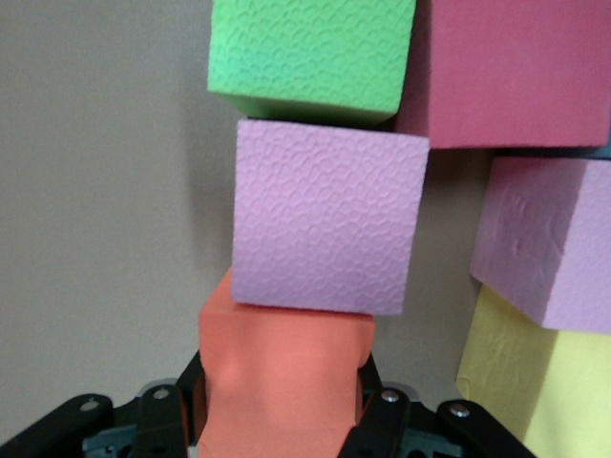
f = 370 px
### Would a 0.1 meters slot accommodate the light pink foam cube at (x=327, y=196) widthwise? Answer yes or no.
Yes.

